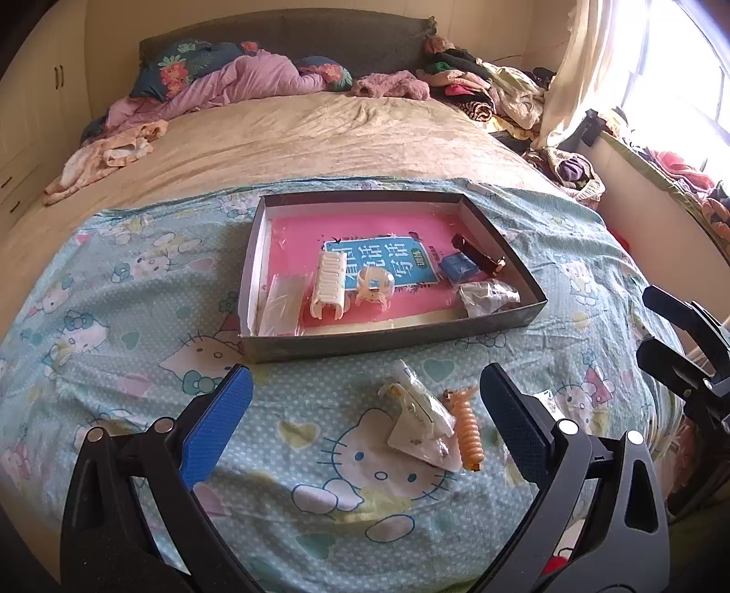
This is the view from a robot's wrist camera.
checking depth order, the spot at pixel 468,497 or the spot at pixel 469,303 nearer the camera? the spot at pixel 468,497
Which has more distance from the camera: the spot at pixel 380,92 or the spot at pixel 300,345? the spot at pixel 380,92
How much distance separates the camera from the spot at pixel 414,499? approximately 0.163 m
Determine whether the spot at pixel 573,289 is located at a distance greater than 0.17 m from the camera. yes
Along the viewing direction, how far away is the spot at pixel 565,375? approximately 0.240 m
